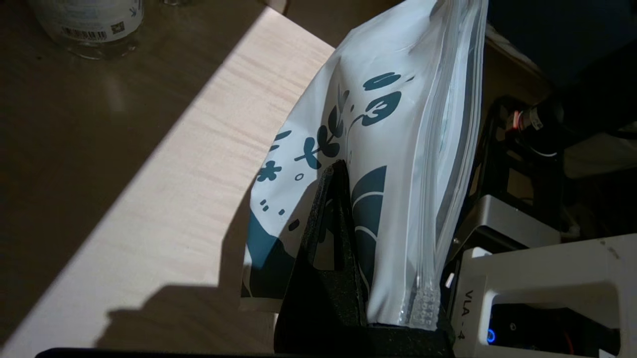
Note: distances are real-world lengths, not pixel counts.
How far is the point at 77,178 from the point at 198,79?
12.0 centimetres

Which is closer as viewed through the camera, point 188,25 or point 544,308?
point 188,25

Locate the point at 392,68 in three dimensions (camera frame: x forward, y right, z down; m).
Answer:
(0.108, 0.024, -0.038)

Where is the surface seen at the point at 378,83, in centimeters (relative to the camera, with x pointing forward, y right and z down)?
(10.7, 1.9, -3.3)

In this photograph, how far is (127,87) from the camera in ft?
0.83

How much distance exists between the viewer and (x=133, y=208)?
0.23 metres

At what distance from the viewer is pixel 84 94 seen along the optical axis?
23.9cm

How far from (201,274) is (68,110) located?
153mm

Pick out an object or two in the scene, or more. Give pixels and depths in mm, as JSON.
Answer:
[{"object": "bag", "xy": [398, 125], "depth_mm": 92}]

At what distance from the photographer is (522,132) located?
521 mm

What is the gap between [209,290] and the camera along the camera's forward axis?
22.6cm

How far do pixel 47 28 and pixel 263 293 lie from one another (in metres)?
0.25

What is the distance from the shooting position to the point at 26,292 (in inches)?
7.52

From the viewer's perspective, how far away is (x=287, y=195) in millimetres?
131

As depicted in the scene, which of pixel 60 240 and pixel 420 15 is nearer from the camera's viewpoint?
pixel 420 15

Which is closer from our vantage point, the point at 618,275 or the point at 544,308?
the point at 618,275

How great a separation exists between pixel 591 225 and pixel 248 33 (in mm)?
1838

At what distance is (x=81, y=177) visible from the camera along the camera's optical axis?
8.69 inches
